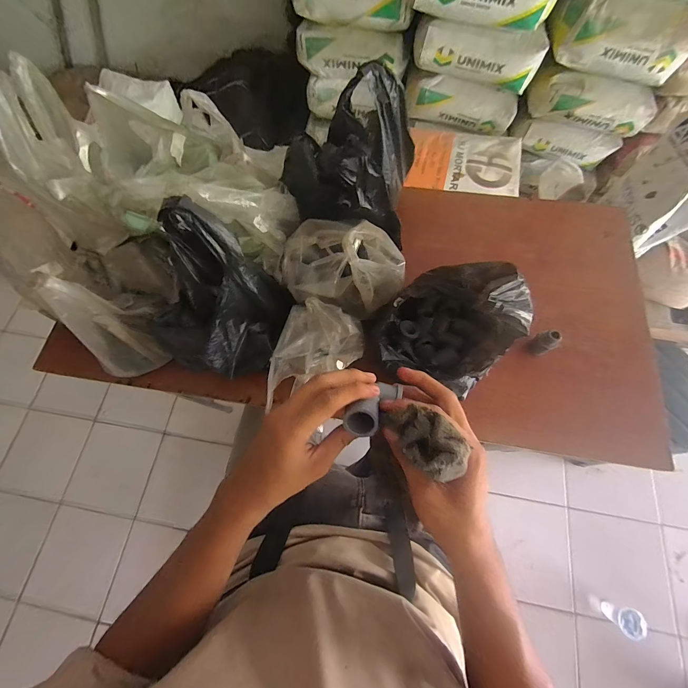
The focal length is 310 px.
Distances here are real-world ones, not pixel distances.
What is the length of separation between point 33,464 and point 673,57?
8.048 ft

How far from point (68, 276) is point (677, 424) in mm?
1244

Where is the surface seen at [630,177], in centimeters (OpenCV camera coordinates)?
(78.0, -45.3, 84.0)

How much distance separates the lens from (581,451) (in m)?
0.45

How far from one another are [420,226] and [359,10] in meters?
0.75

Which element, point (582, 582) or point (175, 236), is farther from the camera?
point (582, 582)

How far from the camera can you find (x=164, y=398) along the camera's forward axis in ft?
4.10

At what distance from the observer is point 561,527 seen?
3.355 ft

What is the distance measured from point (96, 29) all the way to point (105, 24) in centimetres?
6.1

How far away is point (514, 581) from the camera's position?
1.02m

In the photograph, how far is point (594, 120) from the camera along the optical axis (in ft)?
3.14

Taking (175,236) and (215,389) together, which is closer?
(175,236)

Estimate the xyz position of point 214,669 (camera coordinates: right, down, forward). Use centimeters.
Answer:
(-9.9, 24.9, 23.6)

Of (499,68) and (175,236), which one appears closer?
(175,236)

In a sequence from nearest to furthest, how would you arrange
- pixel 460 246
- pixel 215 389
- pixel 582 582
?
pixel 215 389 < pixel 460 246 < pixel 582 582

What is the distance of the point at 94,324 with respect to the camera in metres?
0.41

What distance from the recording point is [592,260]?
0.55m

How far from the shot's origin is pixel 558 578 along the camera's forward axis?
97.4 centimetres

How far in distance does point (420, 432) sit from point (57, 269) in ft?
1.85

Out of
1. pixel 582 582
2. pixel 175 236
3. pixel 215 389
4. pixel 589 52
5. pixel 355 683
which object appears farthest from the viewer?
pixel 582 582

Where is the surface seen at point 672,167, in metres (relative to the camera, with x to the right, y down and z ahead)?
(0.791, -0.424, 0.743)

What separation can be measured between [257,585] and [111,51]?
2.42 metres

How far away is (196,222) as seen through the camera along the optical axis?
1.082ft
